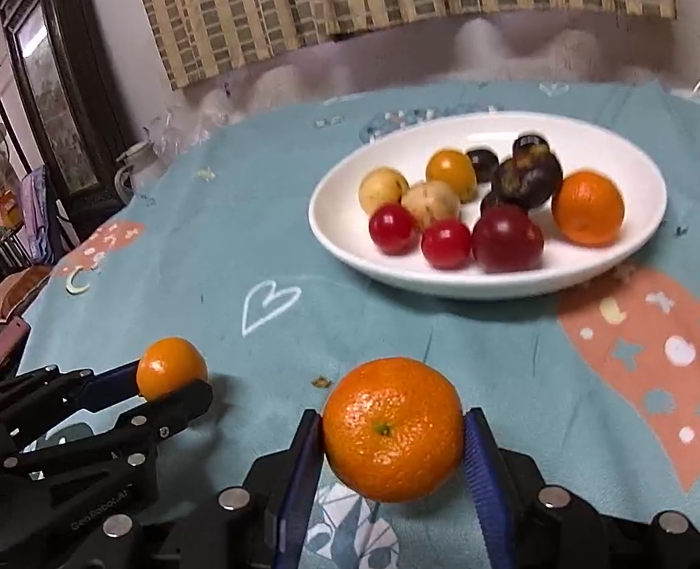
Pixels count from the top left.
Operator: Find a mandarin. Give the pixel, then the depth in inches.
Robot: (393, 428), 4.2 inches
